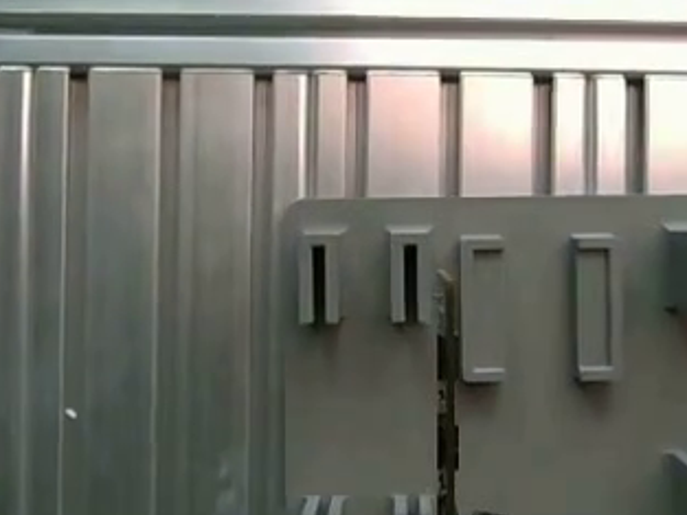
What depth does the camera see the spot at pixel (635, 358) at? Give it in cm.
35.8 centimeters.
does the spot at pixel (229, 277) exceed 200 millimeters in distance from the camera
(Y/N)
Y.
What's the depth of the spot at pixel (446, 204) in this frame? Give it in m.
0.360 meters.
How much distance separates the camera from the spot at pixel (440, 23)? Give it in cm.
36.5 centimeters.
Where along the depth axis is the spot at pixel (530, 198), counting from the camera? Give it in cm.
35.8 centimeters.
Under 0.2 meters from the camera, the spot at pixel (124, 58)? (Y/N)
N.
